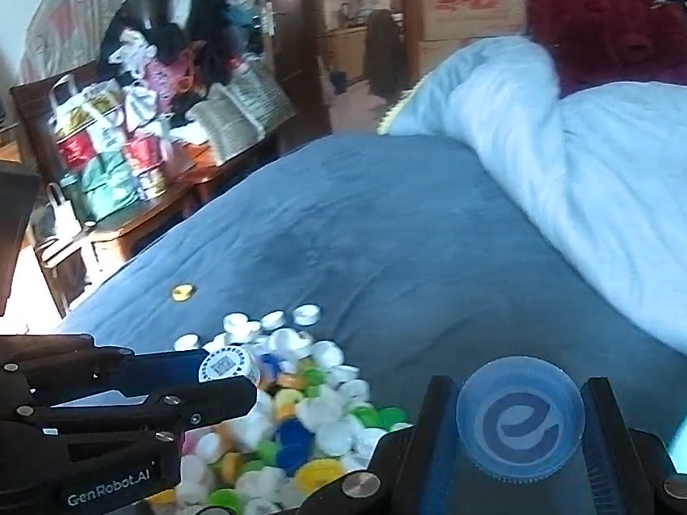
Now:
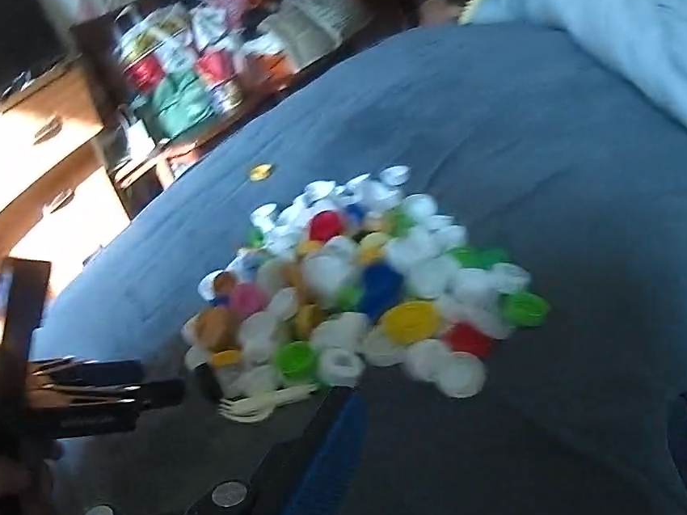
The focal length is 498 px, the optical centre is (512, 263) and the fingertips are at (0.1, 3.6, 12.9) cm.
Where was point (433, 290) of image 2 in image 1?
[339, 449]
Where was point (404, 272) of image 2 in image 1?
[314, 430]
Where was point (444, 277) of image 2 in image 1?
[348, 436]
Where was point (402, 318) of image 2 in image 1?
[313, 473]
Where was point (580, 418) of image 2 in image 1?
out of view
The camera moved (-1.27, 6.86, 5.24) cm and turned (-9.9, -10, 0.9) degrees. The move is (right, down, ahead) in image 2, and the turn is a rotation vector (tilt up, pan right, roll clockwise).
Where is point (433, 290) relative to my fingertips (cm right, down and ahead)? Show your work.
Same point in image 1: (339, 449)
Lens distortion: too large to triangulate
Depth by eye ≈ 36.4 cm
Right of the camera = (x - centre x) × depth / focal length = (433 - 512) × 36.4 / 498 = -5.8 cm
Down from the camera = (y - centre y) × depth / focal length = (290 - 263) × 36.4 / 498 = 2.0 cm
From the fingertips = (right, down, depth) - fingertips = (-5.8, 2.0, 36.4) - (0.1, 3.6, 12.9) = (-5.9, -1.6, 23.5) cm
If I closed now, would that point be between the fingertips? no
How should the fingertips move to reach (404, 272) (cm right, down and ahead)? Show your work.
Same point in image 1: (314, 430)
Lens distortion: too large to triangulate
Depth by eye ≈ 37.4 cm
Right of the camera = (x - centre x) × depth / focal length = (404 - 512) × 37.4 / 498 = -8.1 cm
Down from the camera = (y - centre y) × depth / focal length = (272 - 263) × 37.4 / 498 = 0.7 cm
From the fingertips = (right, down, depth) - fingertips = (-8.1, 0.7, 37.4) - (0.1, 3.6, 12.9) = (-8.2, -2.9, 24.5) cm
If I closed now, would that point be between the fingertips? no
